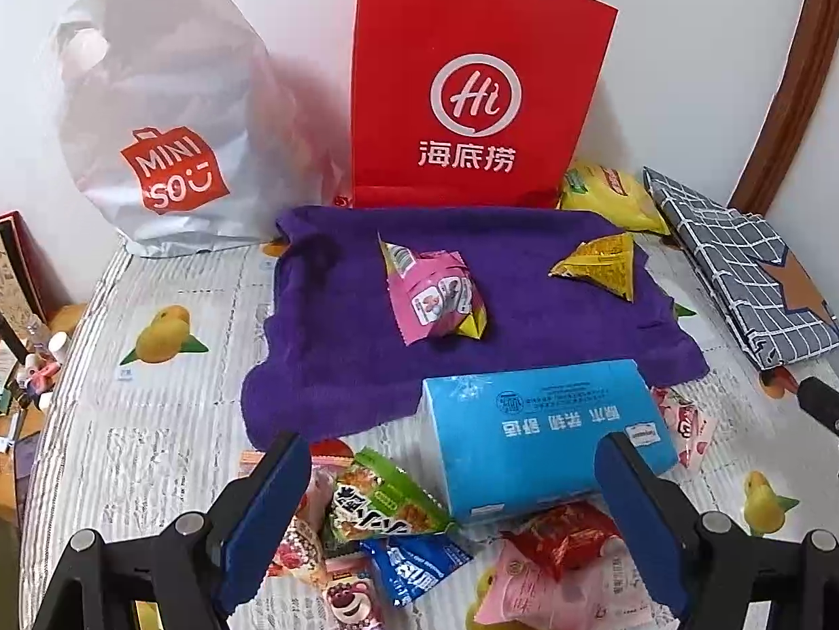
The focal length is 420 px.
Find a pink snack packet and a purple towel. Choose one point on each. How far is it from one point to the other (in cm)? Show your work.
Pink snack packet: pixel (432, 290), depth ≈ 29.4 cm
Purple towel: pixel (338, 370), depth ≈ 27.8 cm
Gap in the image plane ≈ 8.5 cm
Depth gap = 29.4 - 27.8 = 1.6 cm
Straight-line distance = √(gap in the image plane² + depth gap²) = √(8.5² + 1.6²) = 8.6 cm
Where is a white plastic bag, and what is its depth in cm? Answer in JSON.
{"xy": [175, 115], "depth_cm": 24.2}
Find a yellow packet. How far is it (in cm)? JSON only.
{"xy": [606, 260], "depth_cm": 37.4}
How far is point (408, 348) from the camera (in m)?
0.33
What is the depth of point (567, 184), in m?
0.46
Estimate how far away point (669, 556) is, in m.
0.07
